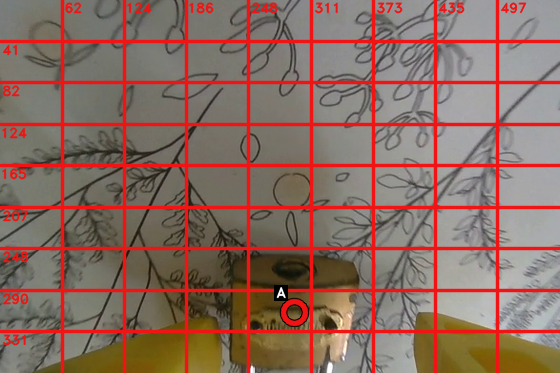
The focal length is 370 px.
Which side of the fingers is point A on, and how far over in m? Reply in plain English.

For the fingers to line up with point A, the hand should shift 0.005 m left.

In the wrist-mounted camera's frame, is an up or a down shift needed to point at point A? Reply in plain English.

In the camera picture, the vertical way to aim at point A is up.

